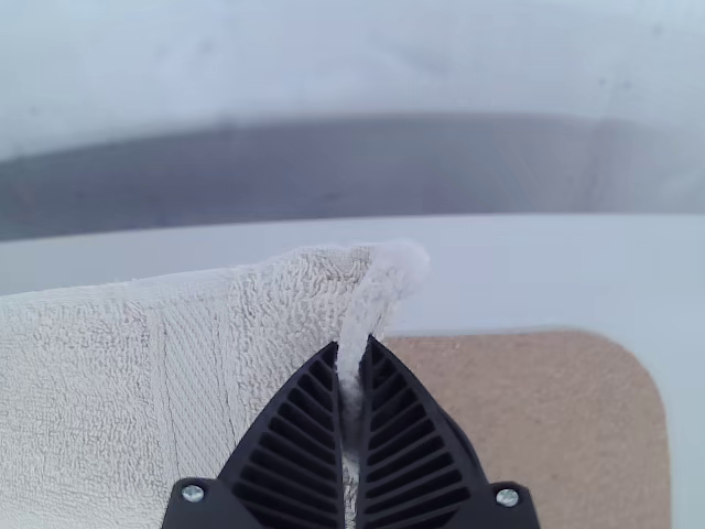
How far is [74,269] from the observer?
267 mm

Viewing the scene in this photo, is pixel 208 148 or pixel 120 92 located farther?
pixel 208 148

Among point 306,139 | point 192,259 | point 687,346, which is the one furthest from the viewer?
point 306,139

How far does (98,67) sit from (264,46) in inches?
6.43

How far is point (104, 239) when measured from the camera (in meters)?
0.28

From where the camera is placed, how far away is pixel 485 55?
1.625ft

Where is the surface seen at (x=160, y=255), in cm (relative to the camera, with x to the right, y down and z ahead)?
(-9.3, -1.1, 26.9)

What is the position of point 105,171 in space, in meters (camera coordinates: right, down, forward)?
(-0.288, -0.120, 0.622)

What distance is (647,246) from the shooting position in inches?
10.09

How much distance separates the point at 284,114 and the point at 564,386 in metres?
0.42

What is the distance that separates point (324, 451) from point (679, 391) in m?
0.17

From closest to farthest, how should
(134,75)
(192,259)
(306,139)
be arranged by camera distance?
(192,259) → (134,75) → (306,139)

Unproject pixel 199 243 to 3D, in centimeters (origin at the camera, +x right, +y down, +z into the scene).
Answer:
(-7.4, -1.6, 27.2)

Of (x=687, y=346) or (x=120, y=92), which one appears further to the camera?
(x=120, y=92)

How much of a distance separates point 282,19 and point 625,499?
43.3cm

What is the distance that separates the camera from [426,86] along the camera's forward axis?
53.1 centimetres

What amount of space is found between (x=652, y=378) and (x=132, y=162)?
1.850 ft

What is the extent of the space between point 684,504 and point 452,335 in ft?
0.41

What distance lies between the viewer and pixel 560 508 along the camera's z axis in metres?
0.20

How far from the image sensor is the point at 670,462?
20.5cm

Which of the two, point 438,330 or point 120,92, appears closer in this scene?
point 438,330

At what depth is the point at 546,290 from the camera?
0.810ft

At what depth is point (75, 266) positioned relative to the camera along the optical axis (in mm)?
269
